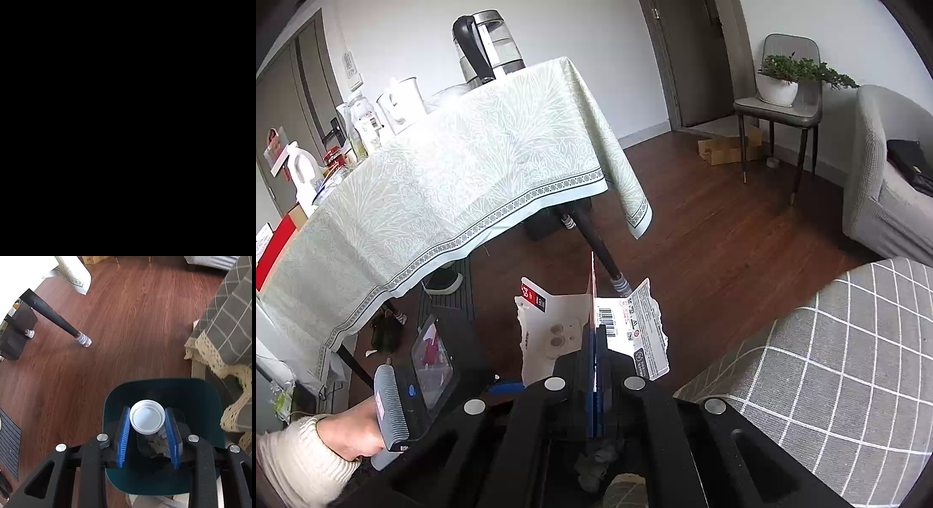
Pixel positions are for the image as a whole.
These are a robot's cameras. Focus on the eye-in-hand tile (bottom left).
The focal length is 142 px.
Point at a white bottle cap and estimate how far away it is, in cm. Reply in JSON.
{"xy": [147, 417], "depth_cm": 12.2}
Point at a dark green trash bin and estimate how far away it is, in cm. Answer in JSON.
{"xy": [203, 397], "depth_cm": 29.8}
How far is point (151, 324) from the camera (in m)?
0.665
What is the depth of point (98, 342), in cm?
64.5
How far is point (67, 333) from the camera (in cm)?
68.7
